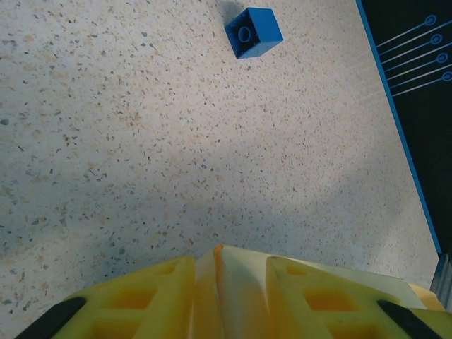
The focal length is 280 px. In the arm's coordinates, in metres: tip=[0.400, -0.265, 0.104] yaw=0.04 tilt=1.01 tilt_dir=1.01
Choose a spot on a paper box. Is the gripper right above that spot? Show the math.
Paper box: pixel (244, 304)
Going straight down, the gripper lands at: (226, 269)
Gap right in the picture ~ 0.004 m
Gap up in the picture ~ -0.010 m
Picture right, in the arm's axes = (cos(yaw), sin(yaw)) = (cos(0.04), sin(0.04)) = (0.999, 0.040)
Picture up, in the arm's axes = (-sin(yaw), cos(yaw)) = (-0.040, 0.999)
Move = gap right * picture right + gap up * picture up = 0.004 * (0.999, 0.040) + (-0.010) * (-0.040, 0.999) = (0.004, -0.010) m
New position = tip + move = (0.400, -0.265) + (0.004, -0.010) = (0.404, -0.275) m
Distance to move = sqrt(0.004**2 + (-0.010)**2) = 0.011 m
Lined up (within 0.02 m)? 0.011 < 0.02, so yes
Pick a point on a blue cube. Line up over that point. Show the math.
Blue cube: pixel (253, 32)
Going straight down, the gripper lands at: (226, 269)
Gap right in the picture ~ 0.081 m
Gap up in the picture ~ 0.195 m
Picture right, in the arm's axes = (cos(yaw), sin(yaw)) = (cos(0.04), sin(0.04)) = (0.999, 0.040)
Picture up, in the arm's axes = (-sin(yaw), cos(yaw)) = (-0.040, 0.999)
Move = gap right * picture right + gap up * picture up = 0.081 * (0.999, 0.040) + 0.195 * (-0.040, 0.999) = (0.073, 0.198) m
New position = tip + move = (0.400, -0.265) + (0.073, 0.198) = (0.473, -0.067) m
Distance to move = sqrt(0.073**2 + 0.198**2) = 0.211 m
Lined up already (within 0.02 m)? 0.211 >= 0.02, so no
